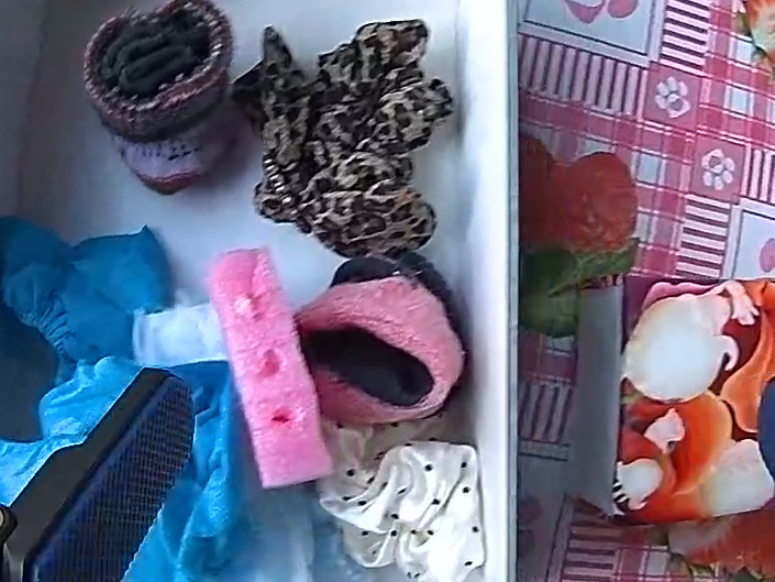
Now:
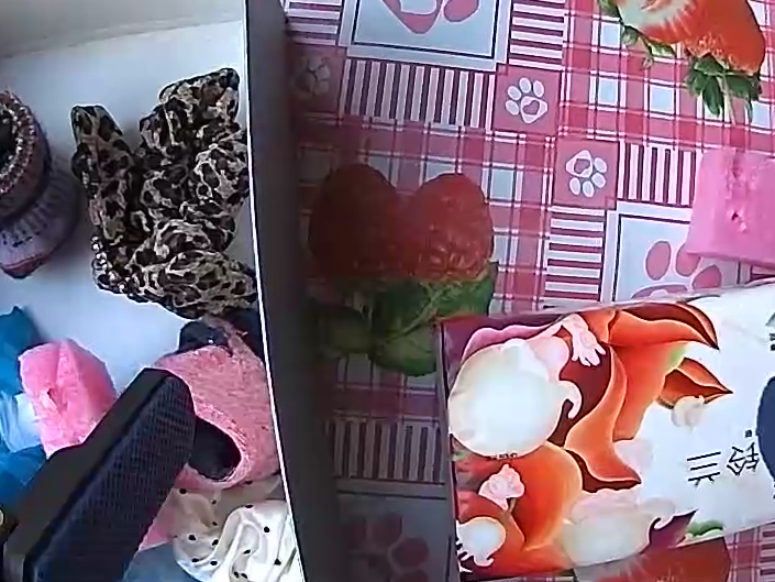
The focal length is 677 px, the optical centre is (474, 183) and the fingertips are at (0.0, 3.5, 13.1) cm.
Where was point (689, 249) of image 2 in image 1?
out of view
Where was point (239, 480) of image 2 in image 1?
[426, 409]
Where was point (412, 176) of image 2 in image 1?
[571, 150]
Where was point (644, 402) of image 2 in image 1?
out of view
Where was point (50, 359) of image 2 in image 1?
[245, 265]
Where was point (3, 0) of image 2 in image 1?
out of view
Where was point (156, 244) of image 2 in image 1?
[339, 174]
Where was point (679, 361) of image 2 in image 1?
out of view
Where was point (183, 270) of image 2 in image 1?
[385, 196]
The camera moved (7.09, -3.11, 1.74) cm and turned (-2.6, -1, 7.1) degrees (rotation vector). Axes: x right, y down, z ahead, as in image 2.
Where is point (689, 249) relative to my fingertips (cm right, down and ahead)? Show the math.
Same point in image 1: out of view, so can't triangulate
Depth ≈ 28.4 cm
Right of the camera ≈ 9.4 cm
Down from the camera ≈ 2.9 cm
From the fingertips = (right, down, depth) - fingertips = (9.4, 2.9, 28.4) - (0.0, 3.5, 13.1) = (9.4, -0.6, 15.3) cm
Is that point where the fingertips would close? no
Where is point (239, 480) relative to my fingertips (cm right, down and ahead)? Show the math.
Same point in image 1: (426, 409)
Lens distortion: too large to triangulate
Depth ≈ 18.6 cm
Right of the camera ≈ -7.3 cm
Down from the camera ≈ 9.2 cm
From the fingertips = (right, down, depth) - fingertips = (-7.3, 9.2, 18.6) - (0.0, 3.5, 13.1) = (-7.3, 5.7, 5.5) cm
Is that point where the fingertips would close? no
